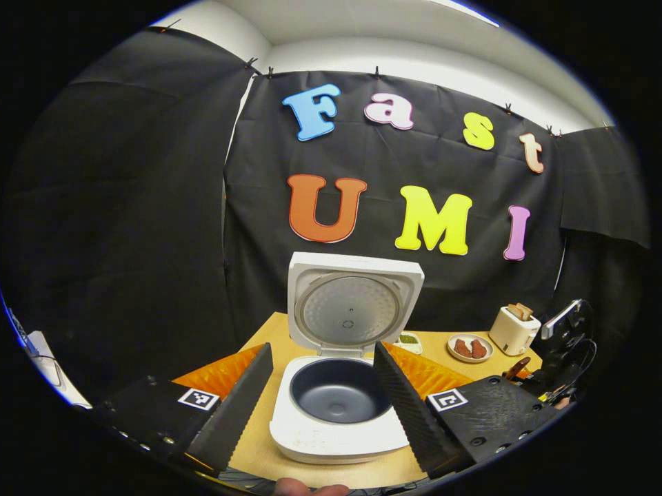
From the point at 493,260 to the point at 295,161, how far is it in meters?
0.987

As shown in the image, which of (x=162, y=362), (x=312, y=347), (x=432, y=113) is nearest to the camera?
(x=312, y=347)

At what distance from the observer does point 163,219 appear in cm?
55.7

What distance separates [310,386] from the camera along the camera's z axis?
360 millimetres

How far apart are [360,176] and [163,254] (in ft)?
2.604

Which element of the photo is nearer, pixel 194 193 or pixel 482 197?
pixel 194 193

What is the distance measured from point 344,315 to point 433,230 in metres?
0.644

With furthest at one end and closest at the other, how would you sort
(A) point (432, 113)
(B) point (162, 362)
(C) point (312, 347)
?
(A) point (432, 113)
(B) point (162, 362)
(C) point (312, 347)

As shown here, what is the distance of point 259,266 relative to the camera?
879mm

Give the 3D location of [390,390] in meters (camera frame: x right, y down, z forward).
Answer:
(0.035, 0.094, 0.099)

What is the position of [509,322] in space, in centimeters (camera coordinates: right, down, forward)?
(63.2, 29.3, 54.1)

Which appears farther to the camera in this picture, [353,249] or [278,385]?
[353,249]

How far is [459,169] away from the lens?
0.772 meters

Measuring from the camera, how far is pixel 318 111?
77.3 cm

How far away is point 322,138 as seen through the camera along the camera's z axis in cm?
80.1

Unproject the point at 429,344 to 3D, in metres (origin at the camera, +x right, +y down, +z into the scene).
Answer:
(0.341, 0.377, 0.635)

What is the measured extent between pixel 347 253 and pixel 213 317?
25.62 inches

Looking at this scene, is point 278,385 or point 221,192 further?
point 221,192

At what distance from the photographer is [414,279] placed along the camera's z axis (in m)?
0.331

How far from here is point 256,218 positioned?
84.4 cm

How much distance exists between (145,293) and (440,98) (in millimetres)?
1489

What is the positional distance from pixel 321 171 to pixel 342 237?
1.010ft

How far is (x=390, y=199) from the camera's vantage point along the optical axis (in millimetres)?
825
